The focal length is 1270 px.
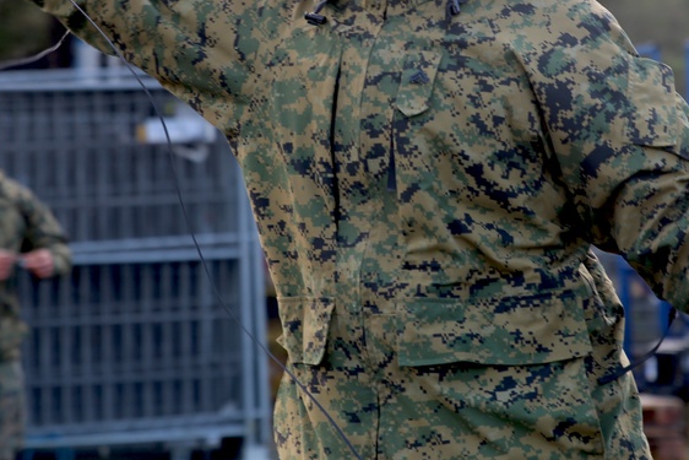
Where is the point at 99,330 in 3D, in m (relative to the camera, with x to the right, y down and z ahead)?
(-1.46, 0.60, 7.65)

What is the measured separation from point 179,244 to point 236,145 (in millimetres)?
5419

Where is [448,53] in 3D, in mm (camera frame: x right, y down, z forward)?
(169, -287, 2050)

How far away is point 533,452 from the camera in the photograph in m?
2.03

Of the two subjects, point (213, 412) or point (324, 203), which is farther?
point (213, 412)

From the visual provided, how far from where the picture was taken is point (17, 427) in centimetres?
618

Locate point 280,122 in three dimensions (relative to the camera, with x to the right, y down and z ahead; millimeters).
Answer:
(-109, -183, 2145)

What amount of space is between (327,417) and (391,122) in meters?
0.50

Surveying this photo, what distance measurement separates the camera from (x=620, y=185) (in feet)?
6.45

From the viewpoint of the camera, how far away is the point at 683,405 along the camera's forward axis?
870 centimetres

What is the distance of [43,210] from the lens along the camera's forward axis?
634 centimetres

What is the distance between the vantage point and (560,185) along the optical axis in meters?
2.06

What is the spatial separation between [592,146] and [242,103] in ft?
2.06

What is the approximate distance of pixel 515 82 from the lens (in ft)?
6.61

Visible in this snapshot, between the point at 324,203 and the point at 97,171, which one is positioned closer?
the point at 324,203

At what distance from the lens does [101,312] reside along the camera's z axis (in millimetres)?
7643

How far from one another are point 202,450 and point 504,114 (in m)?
6.55

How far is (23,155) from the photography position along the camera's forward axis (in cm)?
752

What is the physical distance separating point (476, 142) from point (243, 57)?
456mm

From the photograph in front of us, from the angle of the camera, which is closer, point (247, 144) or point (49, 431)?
point (247, 144)

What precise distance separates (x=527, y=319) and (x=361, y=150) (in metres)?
0.38
